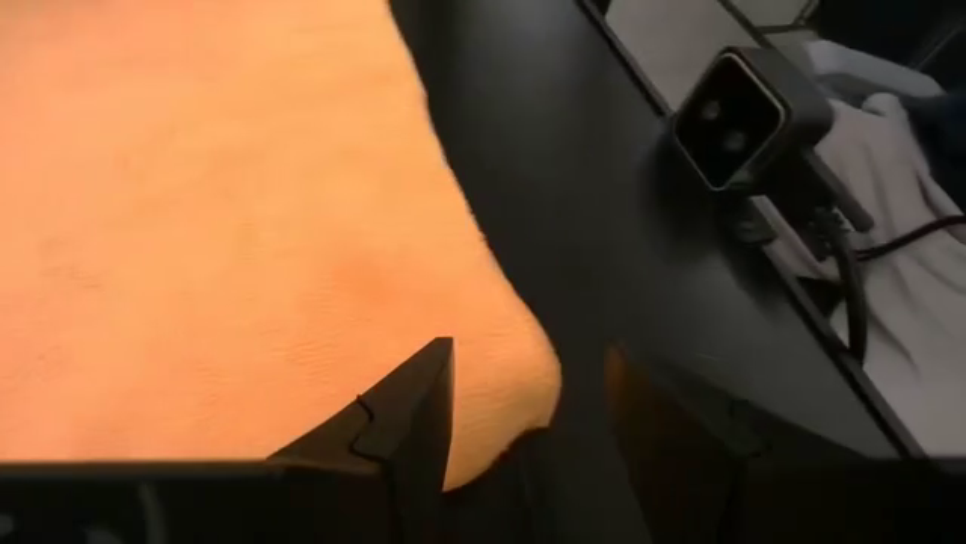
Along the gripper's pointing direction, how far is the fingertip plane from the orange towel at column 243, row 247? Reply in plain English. The orange towel is 5.0 cm ahead.
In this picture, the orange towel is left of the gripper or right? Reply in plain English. I'm going with left.
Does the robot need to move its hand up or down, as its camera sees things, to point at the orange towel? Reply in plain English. Up, as the camera sees it.
